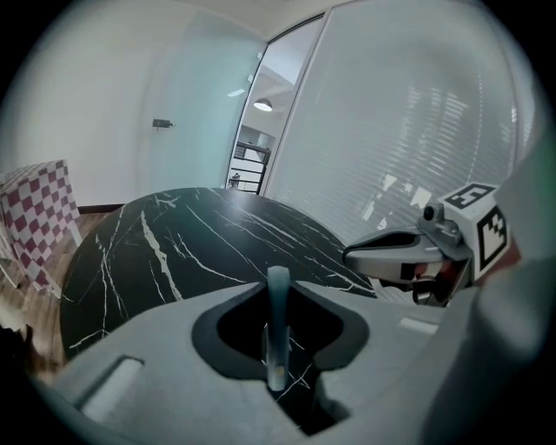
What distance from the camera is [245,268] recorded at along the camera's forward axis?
27.3 cm

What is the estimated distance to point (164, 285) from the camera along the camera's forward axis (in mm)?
176

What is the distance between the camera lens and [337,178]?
1.822 ft

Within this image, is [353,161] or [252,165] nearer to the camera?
[353,161]

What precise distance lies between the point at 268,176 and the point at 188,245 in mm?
764

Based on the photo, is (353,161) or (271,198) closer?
(353,161)

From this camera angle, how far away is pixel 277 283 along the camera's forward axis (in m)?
0.11

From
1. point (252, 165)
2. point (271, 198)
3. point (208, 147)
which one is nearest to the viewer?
point (271, 198)

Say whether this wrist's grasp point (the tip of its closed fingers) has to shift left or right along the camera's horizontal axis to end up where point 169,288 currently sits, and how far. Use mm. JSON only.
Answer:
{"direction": "left", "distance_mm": 196}

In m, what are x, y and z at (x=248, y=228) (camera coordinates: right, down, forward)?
(-0.088, 0.025, 0.405)

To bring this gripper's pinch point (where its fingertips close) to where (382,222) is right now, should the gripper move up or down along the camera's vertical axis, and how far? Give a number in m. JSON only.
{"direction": "up", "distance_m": 0.043}

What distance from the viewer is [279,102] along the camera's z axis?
2.34m

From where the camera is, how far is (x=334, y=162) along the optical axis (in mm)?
561

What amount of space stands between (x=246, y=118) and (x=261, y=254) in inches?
121.43

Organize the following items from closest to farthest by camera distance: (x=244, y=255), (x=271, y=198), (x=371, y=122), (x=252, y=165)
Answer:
(x=244, y=255) → (x=371, y=122) → (x=271, y=198) → (x=252, y=165)

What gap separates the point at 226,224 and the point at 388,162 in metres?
0.63

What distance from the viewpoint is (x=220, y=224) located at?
37.7cm

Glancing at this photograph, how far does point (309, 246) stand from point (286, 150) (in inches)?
25.59

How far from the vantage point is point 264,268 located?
0.948 feet

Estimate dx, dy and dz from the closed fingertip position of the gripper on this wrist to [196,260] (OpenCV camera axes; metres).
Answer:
(-0.179, 0.032, 0.138)

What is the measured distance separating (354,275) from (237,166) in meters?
2.17

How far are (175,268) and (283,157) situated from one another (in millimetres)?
816

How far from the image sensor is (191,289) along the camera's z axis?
7.56 inches

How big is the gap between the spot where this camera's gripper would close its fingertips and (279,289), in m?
0.01

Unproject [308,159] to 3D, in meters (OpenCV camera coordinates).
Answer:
(0.173, -0.331, 0.664)

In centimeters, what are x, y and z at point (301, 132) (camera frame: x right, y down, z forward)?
(14.1, -51.8, 68.2)

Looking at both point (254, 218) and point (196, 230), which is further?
point (254, 218)
